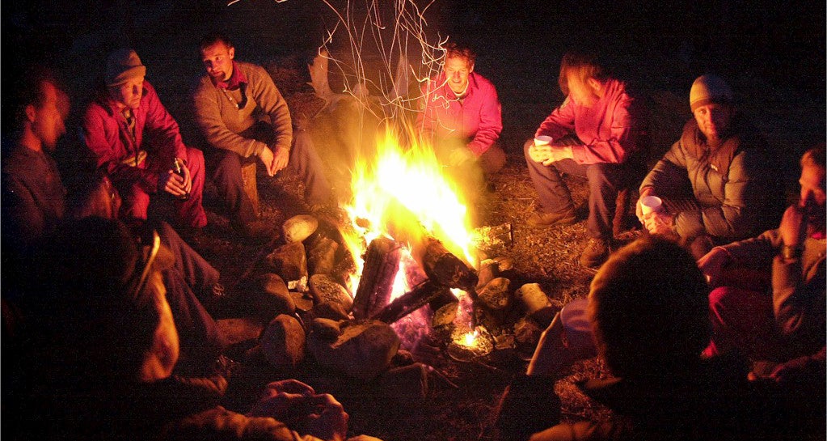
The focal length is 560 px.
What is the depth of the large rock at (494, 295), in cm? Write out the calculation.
Edge pixels: (477, 293), (511, 293)
True size ≈ 27.7 cm
Size in the image = 511 - 477 = 34 px
Distance from the camera = focal length × true size / size in the image = 560 × 27.7 / 34 = 456.2 cm
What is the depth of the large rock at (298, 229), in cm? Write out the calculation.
Edge pixels: (281, 226), (318, 226)
True size ≈ 35.2 cm
Size in the image = 318 - 281 = 37 px
Distance from the camera = focal length × true size / size in the image = 560 × 35.2 / 37 = 532.8 cm
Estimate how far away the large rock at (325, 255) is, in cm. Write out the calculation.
Edge pixels: (322, 237), (322, 274)
True size ≈ 34.7 cm
Size in the image = 274 - 237 = 37 px
Distance from the camera = focal length × true size / size in the image = 560 × 34.7 / 37 = 525.2 cm
